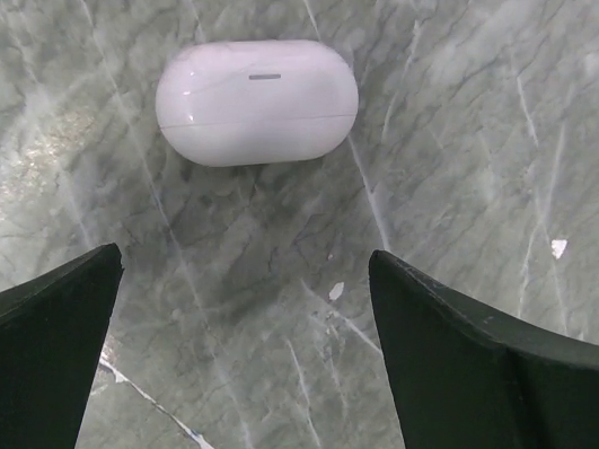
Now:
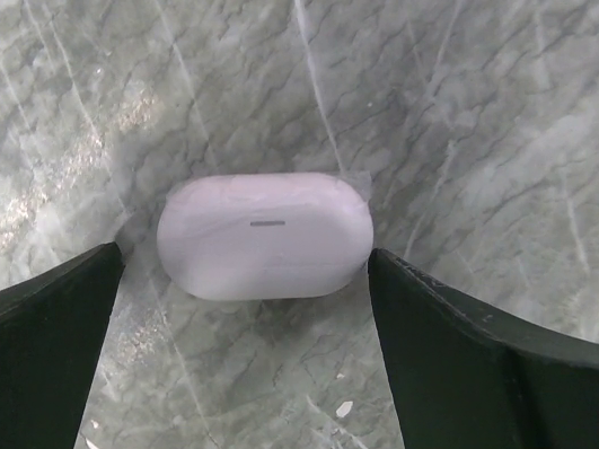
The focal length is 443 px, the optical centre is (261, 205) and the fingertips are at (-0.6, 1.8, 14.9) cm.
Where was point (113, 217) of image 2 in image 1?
[106, 98]
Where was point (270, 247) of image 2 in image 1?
[268, 100]
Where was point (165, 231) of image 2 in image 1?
[165, 89]
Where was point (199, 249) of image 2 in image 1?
[199, 103]
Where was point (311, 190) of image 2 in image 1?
[302, 49]
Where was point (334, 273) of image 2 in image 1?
[326, 130]
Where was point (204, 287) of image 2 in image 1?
[204, 145]
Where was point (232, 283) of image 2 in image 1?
[232, 141]
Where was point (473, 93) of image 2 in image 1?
out of view
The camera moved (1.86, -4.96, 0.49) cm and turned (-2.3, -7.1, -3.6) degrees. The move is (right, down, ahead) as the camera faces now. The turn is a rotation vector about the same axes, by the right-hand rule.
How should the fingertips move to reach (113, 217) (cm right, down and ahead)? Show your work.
Same point in image 1: (106, 98)
Lens distortion: small
Corrected for the turn = (106, 98) rotated by (2.3, 7.1, 3.6) degrees = (171, 75)
Disparity in y = 75 - 217 = -142 px
Pixels from centre = 75 - 205 = -130 px
Depth = (focal length * move down - pixels from centre * move ahead) / disparity = (443 * (-4.96) - (-130) * 0.49) / (-142) = (-2197.28 - (-63.7)) / (-142) = -2133.58 / (-142) = 15.0 cm
Right of the camera = (x - centre x) * depth / focal length = (113 - 261) * 15.0 / 443 = -5.0 cm
Down from the camera = (y - centre y) * depth / focal length = (217 - 205) * 15.0 / 443 = 0.4 cm
From the fingertips = (right, down, depth) - fingertips = (-5.0, 0.4, 15.0) - (-0.6, 1.8, 14.9) = (-4.4, -1.4, 0.1) cm
Would closing now pinch that exact spot? maybe
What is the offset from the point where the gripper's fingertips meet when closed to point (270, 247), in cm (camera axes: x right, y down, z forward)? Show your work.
Same point in image 1: (268, 100)
Lens distortion: small
Corrected for the turn = (268, 100) rotated by (2.3, 7.1, 3.6) degrees = (331, 82)
Disparity in y = 82 - 247 = -165 px
Pixels from centre = 82 - 205 = -123 px
Depth = (focal length * move down - pixels from centre * move ahead) / disparity = (443 * (-4.96) - (-123) * 0.49) / (-165) = (-2197.28 - (-60.27)) / (-165) = -2137.01 / (-165) = 13.0 cm
Right of the camera = (x - centre x) * depth / focal length = (270 - 261) * 13.0 / 443 = 0.3 cm
Down from the camera = (y - centre y) * depth / focal length = (247 - 205) * 13.0 / 443 = 1.2 cm
From the fingertips = (right, down, depth) - fingertips = (0.3, 1.2, 13.0) - (-0.6, 1.8, 14.9) = (0.9, -0.6, -1.9) cm
Would closing now pinch that exact spot? no
